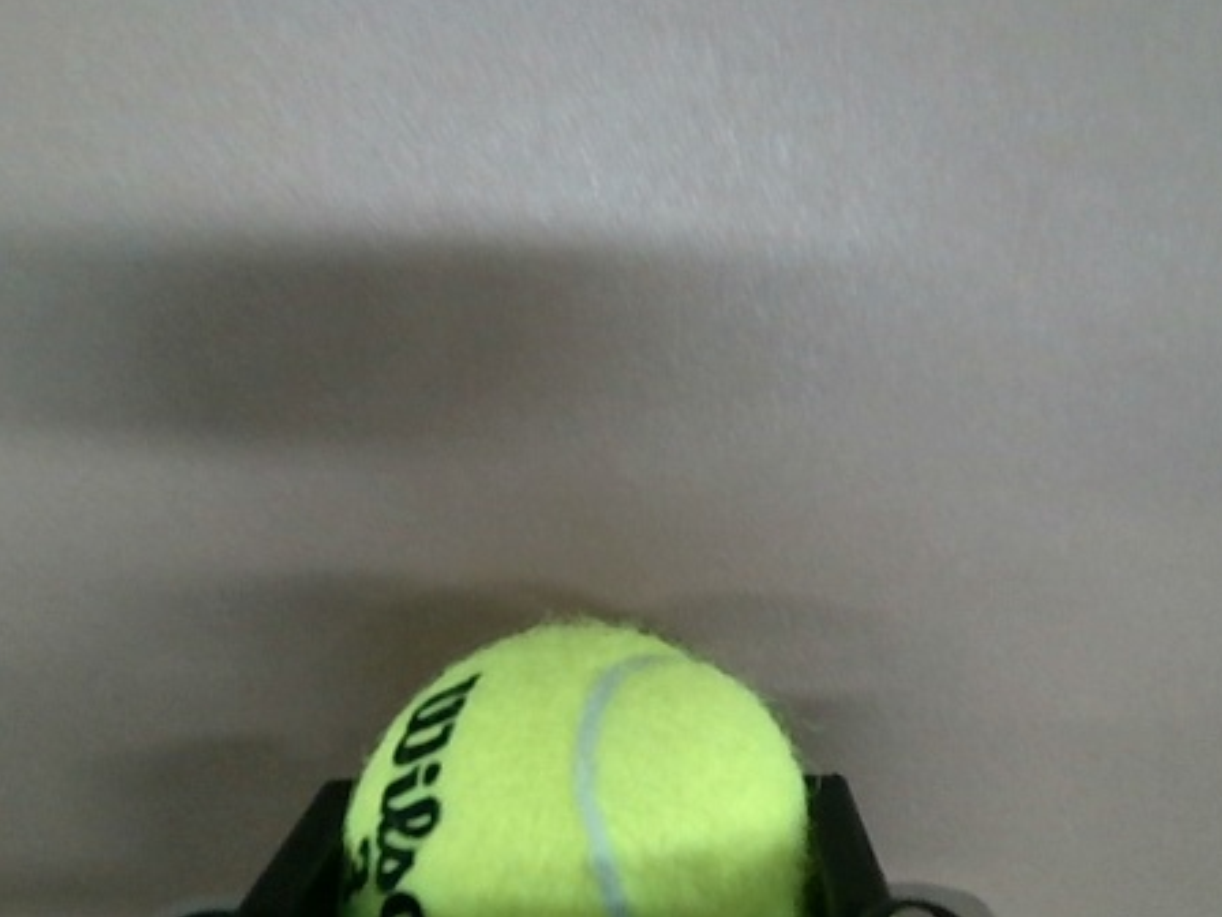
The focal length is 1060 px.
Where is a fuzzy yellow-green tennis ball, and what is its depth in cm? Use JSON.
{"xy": [579, 814], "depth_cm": 12.2}
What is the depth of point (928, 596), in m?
0.17
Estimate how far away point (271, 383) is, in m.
0.16
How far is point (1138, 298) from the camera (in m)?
0.17
